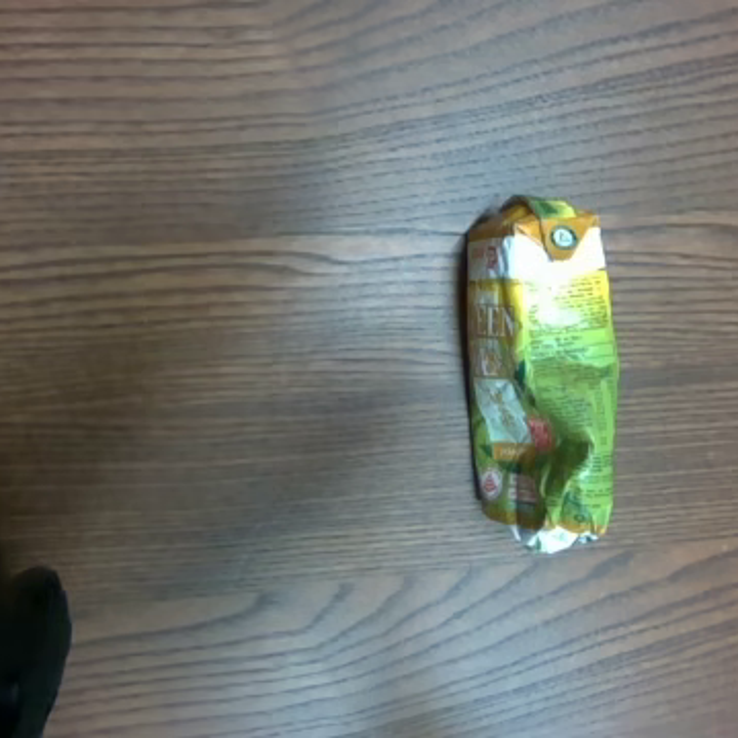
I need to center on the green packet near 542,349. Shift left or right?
right
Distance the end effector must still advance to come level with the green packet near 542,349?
16.5 cm
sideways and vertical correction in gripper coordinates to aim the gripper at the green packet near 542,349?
right by 5.3 cm and down by 3.4 cm
